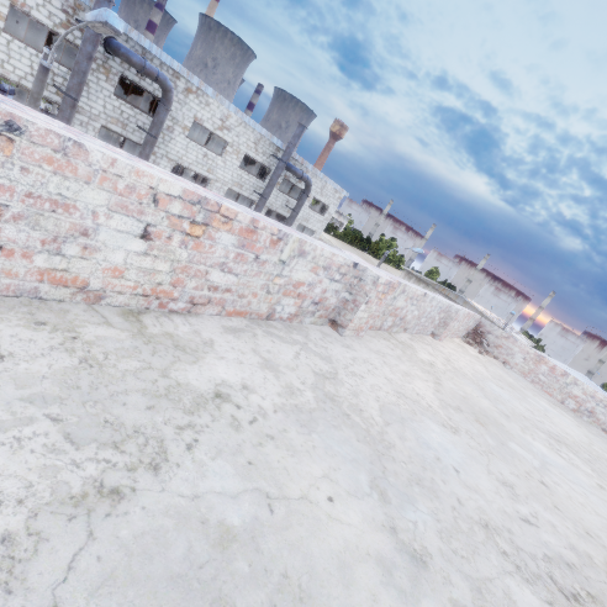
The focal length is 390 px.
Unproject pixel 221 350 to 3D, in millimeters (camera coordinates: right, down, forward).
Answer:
(-534, 318, 2570)

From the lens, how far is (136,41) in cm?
1934

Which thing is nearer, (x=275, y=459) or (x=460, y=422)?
(x=275, y=459)

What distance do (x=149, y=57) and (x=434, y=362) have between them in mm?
21250

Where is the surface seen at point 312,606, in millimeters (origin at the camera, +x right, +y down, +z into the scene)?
(32, 1022, 1249)

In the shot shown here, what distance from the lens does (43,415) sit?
139 centimetres

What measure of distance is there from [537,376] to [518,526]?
993cm

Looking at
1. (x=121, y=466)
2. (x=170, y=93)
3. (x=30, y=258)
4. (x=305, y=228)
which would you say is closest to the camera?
(x=121, y=466)

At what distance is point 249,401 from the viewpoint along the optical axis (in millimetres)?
2198

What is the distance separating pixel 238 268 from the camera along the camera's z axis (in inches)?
115

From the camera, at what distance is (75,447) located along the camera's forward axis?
4.38 feet

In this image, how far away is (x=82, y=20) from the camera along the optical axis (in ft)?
58.1

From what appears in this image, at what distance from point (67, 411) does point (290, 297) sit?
2366 mm

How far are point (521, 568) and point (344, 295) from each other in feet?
9.48

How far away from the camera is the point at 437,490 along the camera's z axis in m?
2.44

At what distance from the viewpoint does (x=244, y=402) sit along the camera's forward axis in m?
2.16

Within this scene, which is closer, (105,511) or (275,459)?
(105,511)

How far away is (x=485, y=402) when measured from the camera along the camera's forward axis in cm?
552

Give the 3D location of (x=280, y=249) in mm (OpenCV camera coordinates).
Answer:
(-176, -410, 3151)

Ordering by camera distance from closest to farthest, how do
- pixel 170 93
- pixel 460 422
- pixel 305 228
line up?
pixel 460 422
pixel 170 93
pixel 305 228

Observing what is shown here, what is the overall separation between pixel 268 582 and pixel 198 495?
392 millimetres

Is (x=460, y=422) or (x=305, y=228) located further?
(x=305, y=228)

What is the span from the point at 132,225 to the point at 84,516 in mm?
1474
